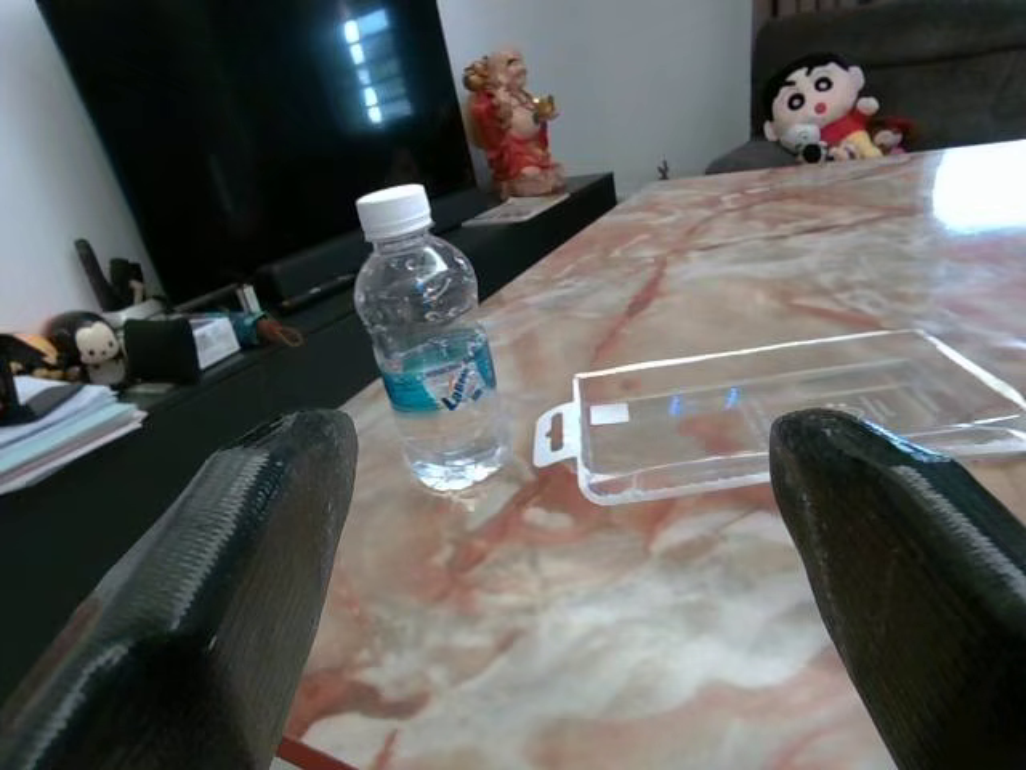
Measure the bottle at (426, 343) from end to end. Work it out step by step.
True span ≈ 13.1 cm
Edges: (395, 189), (455, 487)
Apparent span = sqrt((455 - 395)^2 + (487 - 189)^2) = 304 px
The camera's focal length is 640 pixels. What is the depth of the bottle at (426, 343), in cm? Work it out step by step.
Depth = focal length * true span / apparent span = 640 * 13.1 / 304 = 27.6 cm
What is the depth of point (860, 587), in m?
0.077
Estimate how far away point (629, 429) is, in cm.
29.9
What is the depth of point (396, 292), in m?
0.256
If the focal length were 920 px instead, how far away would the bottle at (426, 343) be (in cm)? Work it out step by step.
Depth = focal length * true span / apparent span = 920 * 13.1 / 304 = 39.6 cm
